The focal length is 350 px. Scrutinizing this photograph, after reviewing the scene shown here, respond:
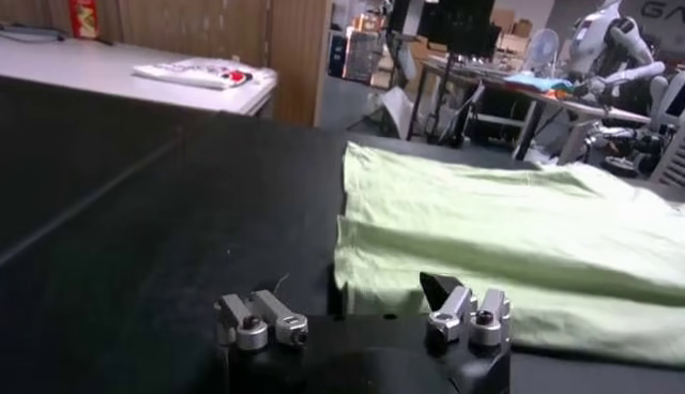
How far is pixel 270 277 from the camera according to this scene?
25.1 cm

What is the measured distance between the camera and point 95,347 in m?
0.180

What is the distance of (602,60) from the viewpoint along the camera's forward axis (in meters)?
2.465

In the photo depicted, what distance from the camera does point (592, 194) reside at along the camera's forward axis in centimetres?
52.3

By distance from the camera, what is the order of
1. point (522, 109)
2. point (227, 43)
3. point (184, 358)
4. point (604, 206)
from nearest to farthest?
point (184, 358) → point (604, 206) → point (227, 43) → point (522, 109)

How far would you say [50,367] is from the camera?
6.60 inches

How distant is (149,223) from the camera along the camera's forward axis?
0.285 metres

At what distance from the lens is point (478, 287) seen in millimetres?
276

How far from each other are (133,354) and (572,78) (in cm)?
315.9

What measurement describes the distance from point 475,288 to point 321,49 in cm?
84.7

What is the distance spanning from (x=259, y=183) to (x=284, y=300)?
17.9 centimetres

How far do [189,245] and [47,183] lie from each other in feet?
0.529

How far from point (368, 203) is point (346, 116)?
369.1cm

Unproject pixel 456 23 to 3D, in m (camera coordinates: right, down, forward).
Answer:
(0.660, -1.017, 2.036)

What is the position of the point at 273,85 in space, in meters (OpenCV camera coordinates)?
(-0.192, -0.311, 0.970)

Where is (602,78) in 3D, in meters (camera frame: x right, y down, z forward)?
(1.727, -0.795, 2.324)

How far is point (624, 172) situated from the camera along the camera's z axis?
109.36 inches

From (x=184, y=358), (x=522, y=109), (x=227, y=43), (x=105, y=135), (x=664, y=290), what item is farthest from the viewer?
(x=522, y=109)

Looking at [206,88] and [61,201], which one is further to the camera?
[206,88]

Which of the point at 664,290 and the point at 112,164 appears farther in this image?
the point at 112,164

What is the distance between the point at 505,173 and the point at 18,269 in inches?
21.23

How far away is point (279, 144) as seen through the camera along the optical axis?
0.502 m
